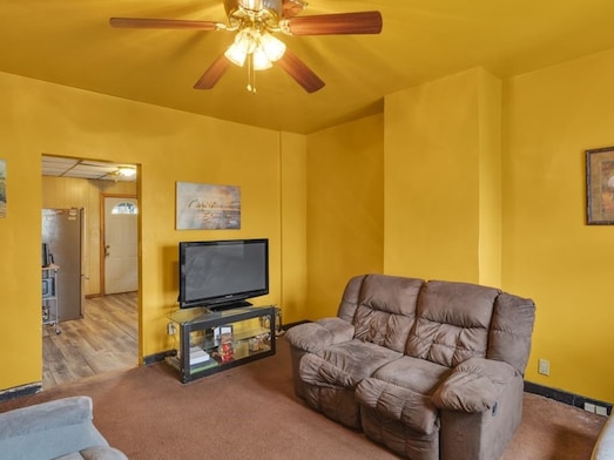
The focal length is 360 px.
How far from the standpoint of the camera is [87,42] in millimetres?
2427

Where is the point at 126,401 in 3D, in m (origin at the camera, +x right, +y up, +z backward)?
(-1.45, -1.38, -2.96)

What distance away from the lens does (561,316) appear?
2801 millimetres

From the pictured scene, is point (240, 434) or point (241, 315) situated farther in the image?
point (241, 315)

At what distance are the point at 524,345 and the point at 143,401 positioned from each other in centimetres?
286

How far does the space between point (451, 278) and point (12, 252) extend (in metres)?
3.66

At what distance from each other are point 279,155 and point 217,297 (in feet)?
6.69

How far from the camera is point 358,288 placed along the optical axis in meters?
3.24

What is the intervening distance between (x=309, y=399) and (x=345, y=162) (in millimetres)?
2756

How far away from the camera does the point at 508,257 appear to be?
10.1ft

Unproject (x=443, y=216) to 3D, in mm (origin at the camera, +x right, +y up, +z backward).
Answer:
(1185, 119, -3083)

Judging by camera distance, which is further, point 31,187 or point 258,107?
point 258,107

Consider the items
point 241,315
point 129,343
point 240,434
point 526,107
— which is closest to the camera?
point 240,434

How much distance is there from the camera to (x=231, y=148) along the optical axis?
14.1 feet

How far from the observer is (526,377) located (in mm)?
2995

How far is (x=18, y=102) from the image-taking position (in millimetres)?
3021

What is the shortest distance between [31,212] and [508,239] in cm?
409

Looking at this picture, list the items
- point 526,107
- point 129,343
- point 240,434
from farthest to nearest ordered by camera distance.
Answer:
point 129,343, point 526,107, point 240,434

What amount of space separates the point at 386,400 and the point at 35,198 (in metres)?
3.22

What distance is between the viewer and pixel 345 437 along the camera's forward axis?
2396 millimetres

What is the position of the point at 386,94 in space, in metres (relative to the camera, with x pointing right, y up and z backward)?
(0.77, 1.31, -3.41)

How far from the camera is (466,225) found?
293 cm

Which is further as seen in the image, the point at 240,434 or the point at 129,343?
the point at 129,343
